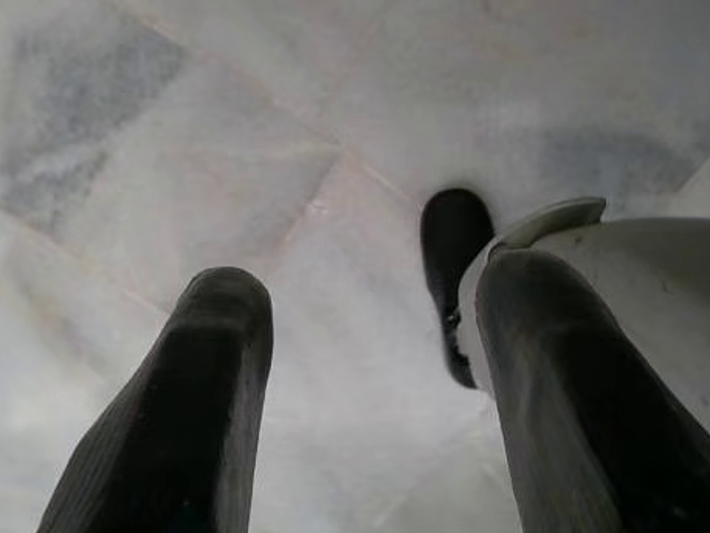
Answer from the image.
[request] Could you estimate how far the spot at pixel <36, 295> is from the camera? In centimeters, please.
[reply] Close to 68.6 centimeters.
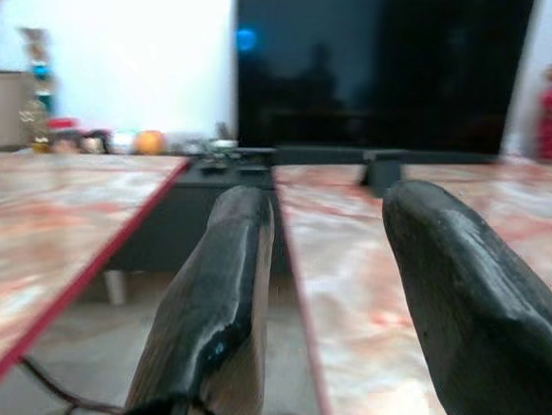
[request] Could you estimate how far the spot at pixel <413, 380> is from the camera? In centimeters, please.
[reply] Close to 27.6 centimeters.
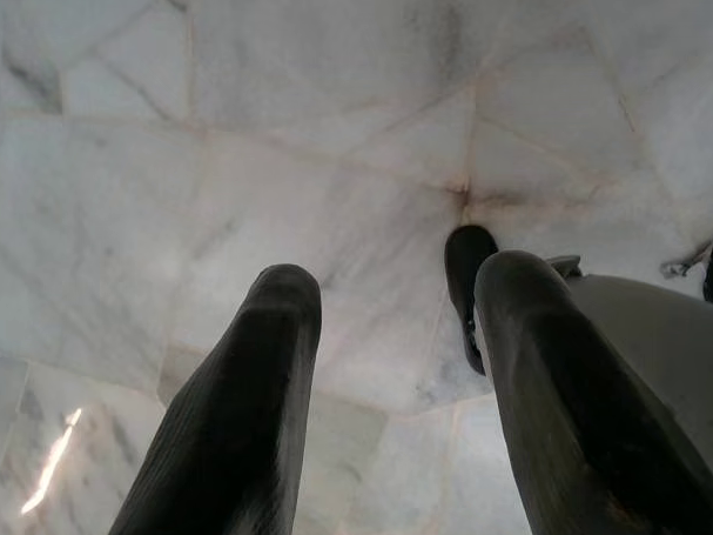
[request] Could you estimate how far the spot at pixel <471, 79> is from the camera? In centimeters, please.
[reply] Close to 60.0 centimeters.
